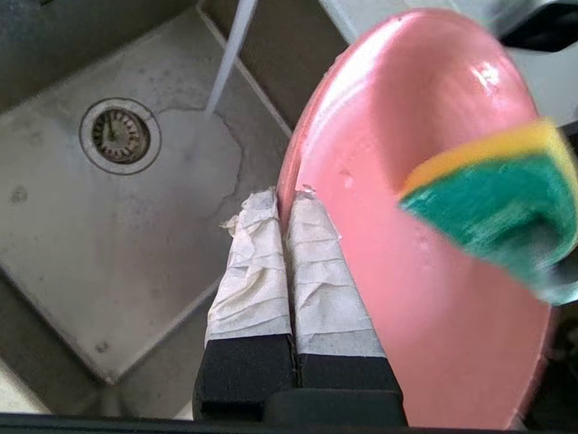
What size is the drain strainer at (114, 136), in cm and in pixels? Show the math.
Physical size ≈ 11.7 cm
Endpoints: (80, 136), (160, 136)
Size in pixels = 160 - 80 = 80 px
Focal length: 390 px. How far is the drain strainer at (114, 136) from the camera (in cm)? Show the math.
Distance = focal length × physical size / size in pixels = 390 × 11.7 / 80 = 57.0 cm
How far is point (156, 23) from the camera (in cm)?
61.4
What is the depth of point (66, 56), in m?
0.525
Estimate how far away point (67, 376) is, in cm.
43.7
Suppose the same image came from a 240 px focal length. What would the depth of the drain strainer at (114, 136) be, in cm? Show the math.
Distance = focal length × physical size / size in pixels = 240 × 11.7 / 80 = 35.1 cm
